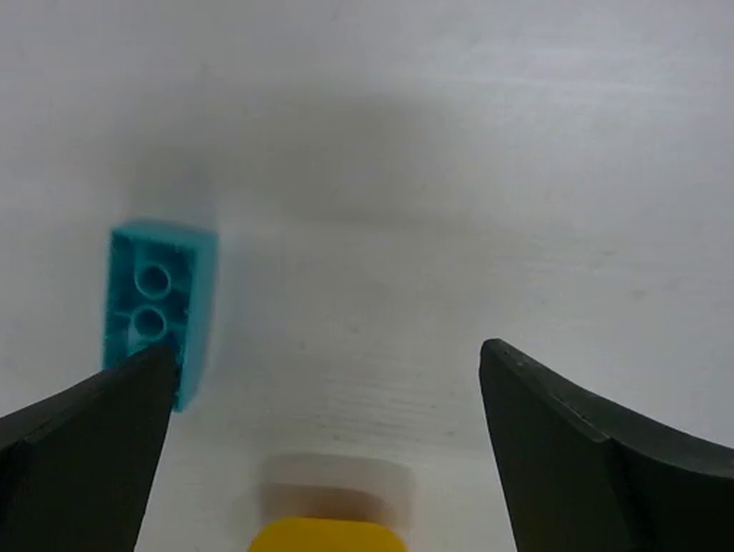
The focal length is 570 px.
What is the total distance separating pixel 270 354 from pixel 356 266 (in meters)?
0.050

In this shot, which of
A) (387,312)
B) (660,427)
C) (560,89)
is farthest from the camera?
(387,312)

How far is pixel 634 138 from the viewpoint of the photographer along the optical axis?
0.195 metres

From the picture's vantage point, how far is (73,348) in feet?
0.747

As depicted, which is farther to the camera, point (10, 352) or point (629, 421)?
point (10, 352)

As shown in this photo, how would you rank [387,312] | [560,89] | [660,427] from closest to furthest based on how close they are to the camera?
1. [660,427]
2. [560,89]
3. [387,312]

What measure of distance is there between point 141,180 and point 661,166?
0.185 metres

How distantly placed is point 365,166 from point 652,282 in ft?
0.367

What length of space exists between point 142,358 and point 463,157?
0.415 feet

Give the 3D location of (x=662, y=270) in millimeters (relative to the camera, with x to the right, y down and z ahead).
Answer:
(106, -2, 206)

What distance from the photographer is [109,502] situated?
10.7 centimetres

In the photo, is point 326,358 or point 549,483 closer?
point 549,483

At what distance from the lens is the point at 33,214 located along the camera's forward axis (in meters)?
0.214

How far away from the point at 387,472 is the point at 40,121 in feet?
0.628

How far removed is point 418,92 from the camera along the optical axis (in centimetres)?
19.5

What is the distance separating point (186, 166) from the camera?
0.675 feet

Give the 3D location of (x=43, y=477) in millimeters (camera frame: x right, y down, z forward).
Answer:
(-49, 31, 84)

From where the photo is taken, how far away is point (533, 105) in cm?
19.4

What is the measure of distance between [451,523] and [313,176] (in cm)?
15.5

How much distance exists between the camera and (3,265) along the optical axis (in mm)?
220

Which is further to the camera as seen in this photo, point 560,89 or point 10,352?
point 10,352

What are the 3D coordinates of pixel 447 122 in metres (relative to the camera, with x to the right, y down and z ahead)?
(0.028, -0.053, 0.197)

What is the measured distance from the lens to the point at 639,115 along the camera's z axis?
193 mm
